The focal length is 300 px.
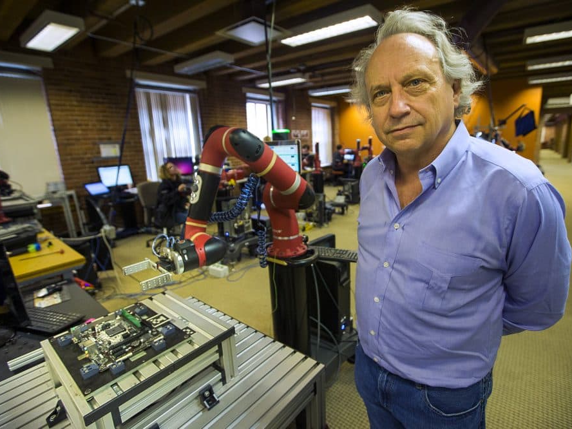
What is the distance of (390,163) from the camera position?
0.90m

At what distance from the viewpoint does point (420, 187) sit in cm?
84

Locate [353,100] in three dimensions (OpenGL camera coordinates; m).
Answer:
(0.25, 0.41, -1.06)

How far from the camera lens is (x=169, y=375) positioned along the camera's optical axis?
0.76 metres

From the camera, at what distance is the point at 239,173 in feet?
7.21

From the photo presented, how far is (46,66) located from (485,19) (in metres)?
5.58

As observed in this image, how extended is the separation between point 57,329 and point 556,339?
307cm

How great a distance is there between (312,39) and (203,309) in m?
4.07

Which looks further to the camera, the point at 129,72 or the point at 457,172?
the point at 129,72

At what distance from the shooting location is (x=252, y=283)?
3218mm

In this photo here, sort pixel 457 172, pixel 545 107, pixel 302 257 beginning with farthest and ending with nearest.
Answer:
1. pixel 545 107
2. pixel 302 257
3. pixel 457 172

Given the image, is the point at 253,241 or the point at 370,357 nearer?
the point at 370,357

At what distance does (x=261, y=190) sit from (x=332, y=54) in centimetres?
478

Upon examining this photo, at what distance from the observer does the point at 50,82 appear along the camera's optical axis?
14.7ft

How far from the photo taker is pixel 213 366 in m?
0.94

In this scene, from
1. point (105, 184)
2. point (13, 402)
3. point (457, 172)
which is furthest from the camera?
point (105, 184)

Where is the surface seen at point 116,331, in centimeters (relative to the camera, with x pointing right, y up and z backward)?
(-49, -34, -88)

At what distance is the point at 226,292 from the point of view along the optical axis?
307 cm

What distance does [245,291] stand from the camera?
10.0 feet

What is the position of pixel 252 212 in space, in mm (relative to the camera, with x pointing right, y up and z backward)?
(-451, 30, -4014)

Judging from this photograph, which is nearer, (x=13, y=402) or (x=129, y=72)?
(x=13, y=402)

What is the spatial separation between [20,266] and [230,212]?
5.00ft

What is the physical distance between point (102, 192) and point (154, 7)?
279 centimetres
